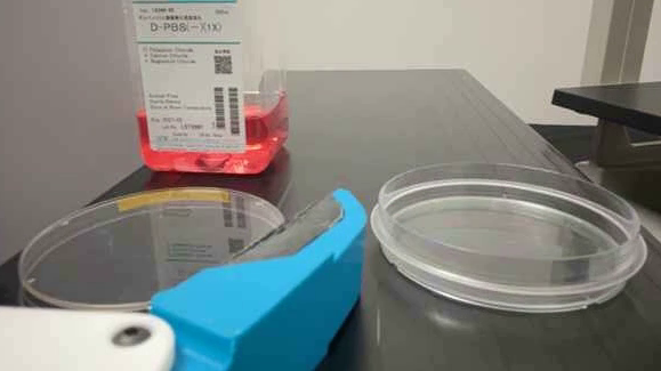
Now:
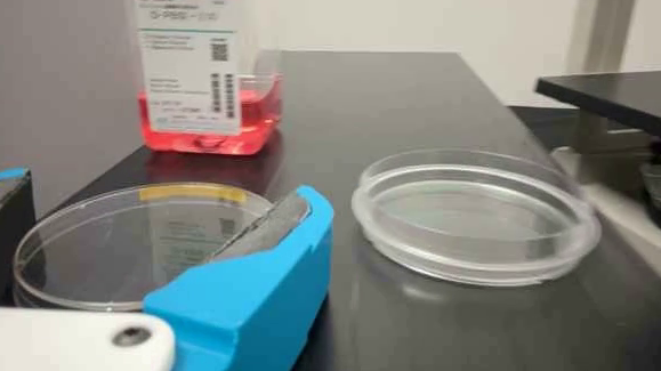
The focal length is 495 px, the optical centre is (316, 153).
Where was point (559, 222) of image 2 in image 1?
[602, 240]
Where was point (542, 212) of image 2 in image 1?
[581, 230]
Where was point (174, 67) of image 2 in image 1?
[175, 81]
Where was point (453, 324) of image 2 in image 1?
[492, 356]
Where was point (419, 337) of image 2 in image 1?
out of view
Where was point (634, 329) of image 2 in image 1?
out of view
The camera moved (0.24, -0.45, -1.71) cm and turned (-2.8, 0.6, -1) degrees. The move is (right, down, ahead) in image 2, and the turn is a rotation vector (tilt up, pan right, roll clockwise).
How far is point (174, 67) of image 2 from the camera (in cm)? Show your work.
Same point in image 1: (175, 81)
Lens distortion: small
Without the rotation = (175, 81) rotated by (2.8, -0.6, 1) degrees = (170, 53)
Disparity in y = 53 − 67 = -14 px
Pixels from centre = 53 − 153 = -100 px
Depth = (focal length × move down − pixels from centre × move ahead) / disparity = (495 × (-0.45) − (-100) × (-1.71)) / (-14) = (-222.75 − 171) / (-14) = -393.75 / (-14) = 28.1 cm
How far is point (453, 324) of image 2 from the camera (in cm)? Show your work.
Same point in image 1: (492, 356)
Lens distortion: small
Without the rotation = (492, 356) rotated by (2.8, -0.6, 1) degrees = (480, 331)
Disparity in x = 480 − 453 = 27 px
Pixels from centre = 480 − 316 = 164 px
Depth = (focal length × move right − pixels from centre × move ahead) / disparity = (495 × 0.24 − 164 × (-1.71)) / 27 = (118.8 − (-280.44)) / 27 = 399.24 / 27 = 14.8 cm
